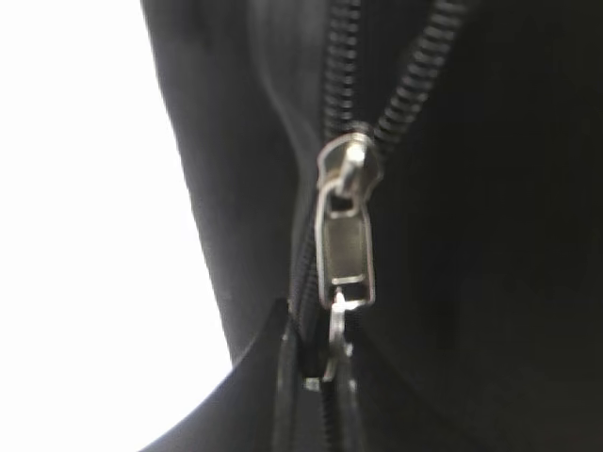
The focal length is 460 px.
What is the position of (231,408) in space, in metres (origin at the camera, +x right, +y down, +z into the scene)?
(-0.011, 0.031, 0.073)

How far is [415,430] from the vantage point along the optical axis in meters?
0.066

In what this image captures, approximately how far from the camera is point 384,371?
8.5 cm

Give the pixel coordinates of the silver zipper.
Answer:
(346,250)

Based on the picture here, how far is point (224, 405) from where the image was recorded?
74mm

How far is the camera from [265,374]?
0.272ft

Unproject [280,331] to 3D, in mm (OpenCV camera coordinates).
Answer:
(-5, 26, 99)

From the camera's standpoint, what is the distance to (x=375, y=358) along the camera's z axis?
8.9 cm

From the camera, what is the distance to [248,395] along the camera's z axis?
7.6 centimetres

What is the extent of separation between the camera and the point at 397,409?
0.072 meters

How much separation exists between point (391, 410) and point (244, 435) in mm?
23

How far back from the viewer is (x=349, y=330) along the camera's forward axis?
0.324ft
